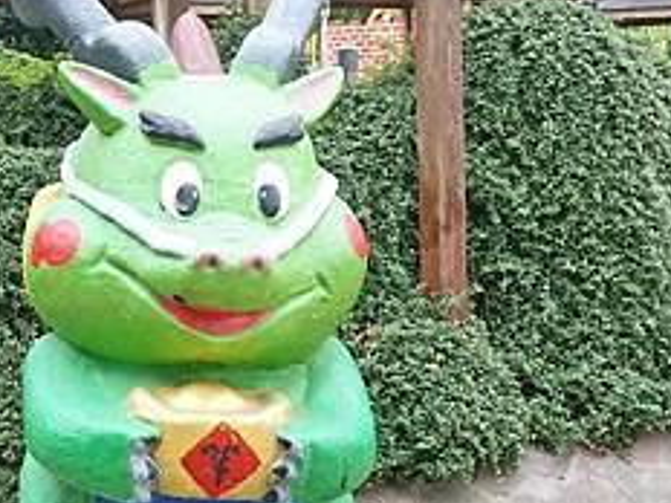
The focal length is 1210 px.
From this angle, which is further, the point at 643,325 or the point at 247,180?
the point at 643,325

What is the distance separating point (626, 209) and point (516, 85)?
671 millimetres

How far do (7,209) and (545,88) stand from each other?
2245 millimetres

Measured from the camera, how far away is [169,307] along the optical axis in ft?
9.20

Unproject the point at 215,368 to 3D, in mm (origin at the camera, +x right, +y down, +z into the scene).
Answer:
(-295, 287, 2958)

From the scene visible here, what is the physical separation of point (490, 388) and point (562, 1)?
5.62 ft

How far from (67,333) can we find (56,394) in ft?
0.50

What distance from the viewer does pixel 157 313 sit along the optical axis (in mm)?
2800

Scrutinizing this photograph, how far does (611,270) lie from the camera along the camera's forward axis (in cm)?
505

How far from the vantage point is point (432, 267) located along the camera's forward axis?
492 centimetres

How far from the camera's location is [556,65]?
5115 mm

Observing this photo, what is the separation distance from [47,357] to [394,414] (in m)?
1.75

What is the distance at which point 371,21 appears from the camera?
2022cm

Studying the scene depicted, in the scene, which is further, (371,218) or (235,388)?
(371,218)

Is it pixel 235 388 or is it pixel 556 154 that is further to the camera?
pixel 556 154

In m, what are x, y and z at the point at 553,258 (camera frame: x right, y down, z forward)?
(0.87, 0.03, 5.07)

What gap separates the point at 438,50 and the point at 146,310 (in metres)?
2.41

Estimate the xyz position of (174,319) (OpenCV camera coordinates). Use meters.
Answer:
(-0.38, 0.16, 2.81)

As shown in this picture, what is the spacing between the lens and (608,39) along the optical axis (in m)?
5.26

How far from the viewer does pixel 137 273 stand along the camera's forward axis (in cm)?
279

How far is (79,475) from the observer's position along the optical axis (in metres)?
2.80
